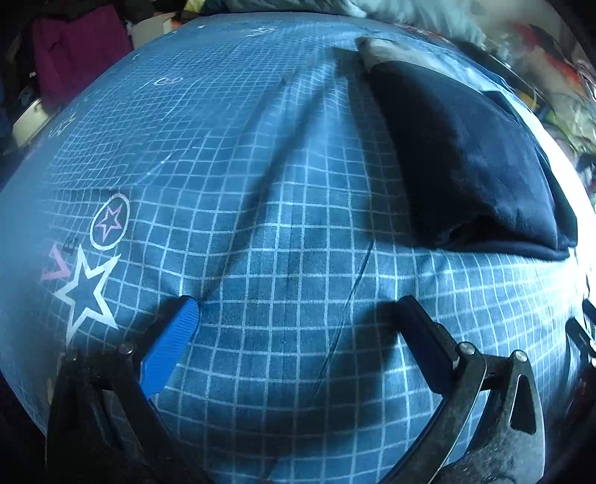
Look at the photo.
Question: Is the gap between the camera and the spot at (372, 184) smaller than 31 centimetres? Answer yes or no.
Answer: yes

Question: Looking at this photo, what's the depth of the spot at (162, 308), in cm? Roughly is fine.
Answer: About 10 centimetres.

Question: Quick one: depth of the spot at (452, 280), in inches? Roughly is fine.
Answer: The depth is 5 inches.

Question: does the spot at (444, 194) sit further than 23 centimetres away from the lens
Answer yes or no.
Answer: no

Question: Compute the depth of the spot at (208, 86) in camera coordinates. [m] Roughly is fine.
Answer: The depth is 0.21 metres.

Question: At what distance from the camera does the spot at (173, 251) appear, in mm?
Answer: About 117 millimetres.

